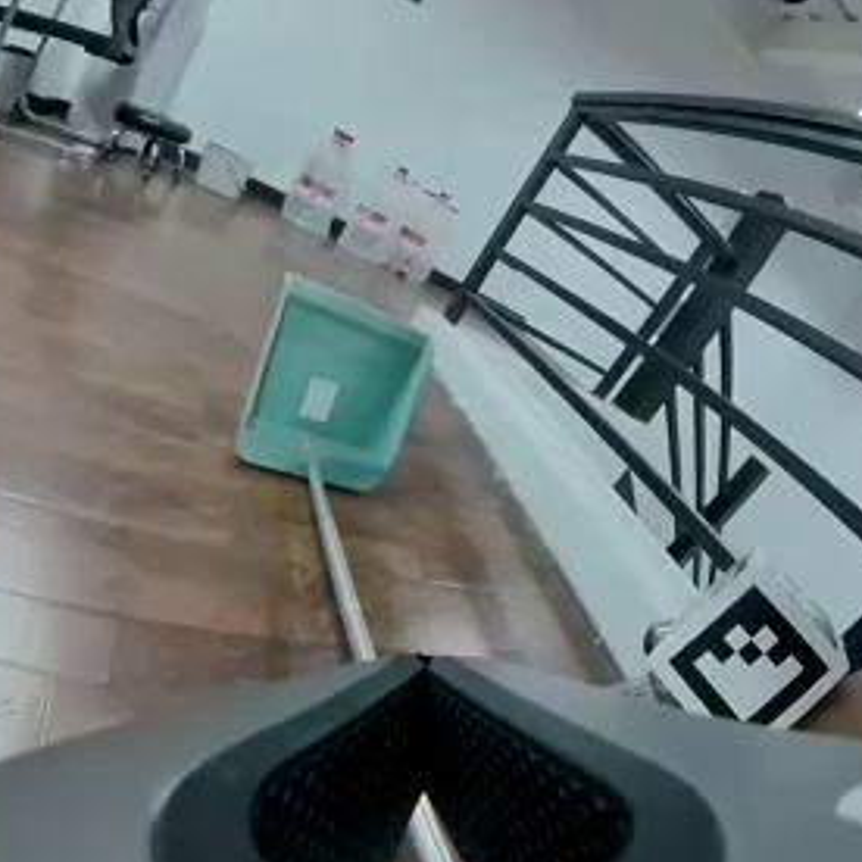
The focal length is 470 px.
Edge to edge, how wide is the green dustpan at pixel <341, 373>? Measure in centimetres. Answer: roughly 22.7 cm
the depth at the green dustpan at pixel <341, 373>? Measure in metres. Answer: The depth is 0.667 m.
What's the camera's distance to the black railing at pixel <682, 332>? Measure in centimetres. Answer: Depth: 180.5 cm.
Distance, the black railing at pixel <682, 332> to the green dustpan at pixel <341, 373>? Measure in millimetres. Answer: 1681 mm or so.
